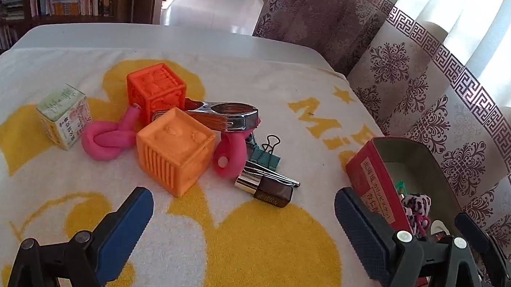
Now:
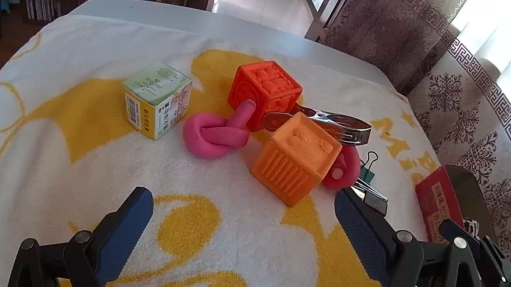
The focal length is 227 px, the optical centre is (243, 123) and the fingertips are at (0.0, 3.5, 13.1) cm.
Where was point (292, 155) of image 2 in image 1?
[156, 148]
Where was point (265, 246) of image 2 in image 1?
[150, 234]
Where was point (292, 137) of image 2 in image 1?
[160, 132]
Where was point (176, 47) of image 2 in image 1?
[93, 65]
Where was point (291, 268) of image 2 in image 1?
[176, 255]
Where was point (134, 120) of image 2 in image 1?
[50, 135]
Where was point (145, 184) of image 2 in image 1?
[57, 186]
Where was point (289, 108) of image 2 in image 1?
[180, 104]
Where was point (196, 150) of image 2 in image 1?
[92, 154]
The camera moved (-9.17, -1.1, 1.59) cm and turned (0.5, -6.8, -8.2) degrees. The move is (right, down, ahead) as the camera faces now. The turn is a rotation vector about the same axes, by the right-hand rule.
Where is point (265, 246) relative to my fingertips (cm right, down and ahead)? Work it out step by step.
In image 1: (150, 234)
Lens distortion: too large to triangulate
Estimated depth ≈ 16.3 cm
Right of the camera ≈ 1.8 cm
Down from the camera ≈ 9.8 cm
From the fingertips = (right, down, depth) - fingertips = (1.8, 9.8, 16.3) - (0.0, 3.5, 13.1) = (1.8, 6.3, 3.2) cm
Between the fingers? no
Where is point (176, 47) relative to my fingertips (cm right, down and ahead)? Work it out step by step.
In image 1: (93, 65)
Lens distortion: too large to triangulate
Estimated depth ≈ 30.9 cm
Right of the camera ≈ -9.8 cm
Down from the camera ≈ -11.2 cm
From the fingertips = (right, down, depth) - fingertips = (-9.8, -11.2, 30.9) - (0.0, 3.5, 13.1) = (-9.8, -14.7, 17.8) cm
Between the fingers? no
